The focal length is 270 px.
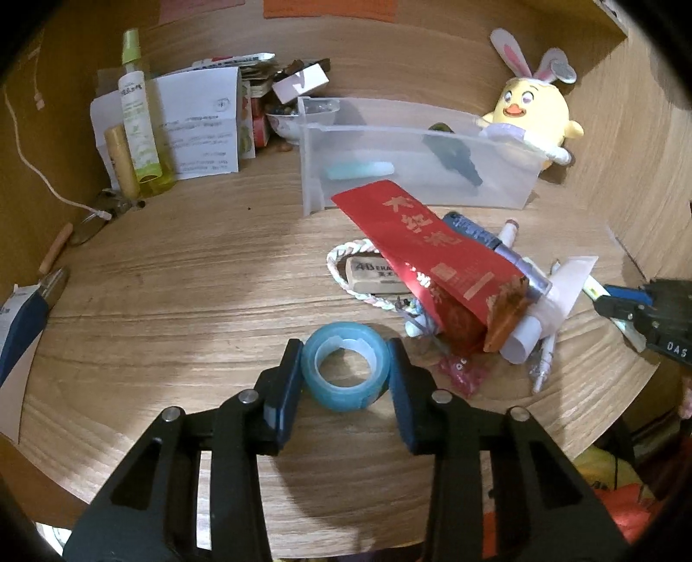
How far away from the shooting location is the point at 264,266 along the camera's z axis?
177 millimetres

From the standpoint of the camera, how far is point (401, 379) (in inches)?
3.48

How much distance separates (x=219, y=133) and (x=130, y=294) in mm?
205

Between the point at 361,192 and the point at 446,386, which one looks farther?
the point at 361,192

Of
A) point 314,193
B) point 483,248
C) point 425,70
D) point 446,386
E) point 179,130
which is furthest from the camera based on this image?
point 425,70

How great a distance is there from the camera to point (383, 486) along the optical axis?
3.49 inches

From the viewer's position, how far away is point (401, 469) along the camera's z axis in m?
0.094

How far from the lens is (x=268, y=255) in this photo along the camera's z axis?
18.5cm

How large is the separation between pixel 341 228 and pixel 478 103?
0.435 m

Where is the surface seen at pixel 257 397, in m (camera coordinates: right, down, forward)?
(-0.028, 0.037, 0.076)

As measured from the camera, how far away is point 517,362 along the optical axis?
4.89 inches

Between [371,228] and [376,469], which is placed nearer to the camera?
[376,469]

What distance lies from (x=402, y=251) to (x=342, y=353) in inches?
2.46

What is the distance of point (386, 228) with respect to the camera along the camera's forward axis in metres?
0.154

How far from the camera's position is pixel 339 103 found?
283 millimetres

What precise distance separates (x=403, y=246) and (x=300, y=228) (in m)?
0.098

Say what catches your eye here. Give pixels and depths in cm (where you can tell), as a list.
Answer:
- tabletop (173, 277): 16.7 cm
- clear bin (415, 160)
- red packet (428, 260): 13.2 cm
- blue tape roll (345, 373): 12.8 cm

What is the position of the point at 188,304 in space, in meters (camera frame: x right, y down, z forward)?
(-0.102, 0.015, 0.151)
